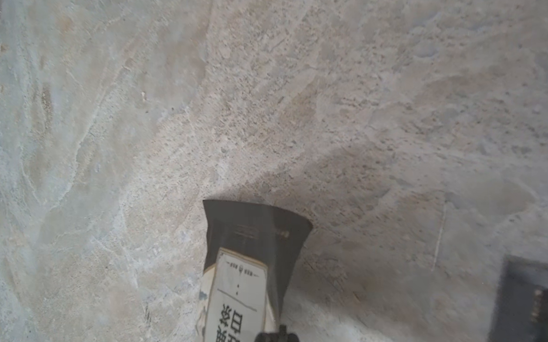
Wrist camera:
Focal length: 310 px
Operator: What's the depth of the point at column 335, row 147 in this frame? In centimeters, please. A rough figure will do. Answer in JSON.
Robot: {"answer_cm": 12}
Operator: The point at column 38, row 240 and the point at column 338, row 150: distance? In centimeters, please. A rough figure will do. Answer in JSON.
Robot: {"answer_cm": 23}
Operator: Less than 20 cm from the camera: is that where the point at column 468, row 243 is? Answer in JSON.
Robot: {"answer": true}
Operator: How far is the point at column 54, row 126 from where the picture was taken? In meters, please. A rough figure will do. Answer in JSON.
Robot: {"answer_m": 0.21}
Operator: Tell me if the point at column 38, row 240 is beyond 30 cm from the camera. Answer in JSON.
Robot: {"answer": false}
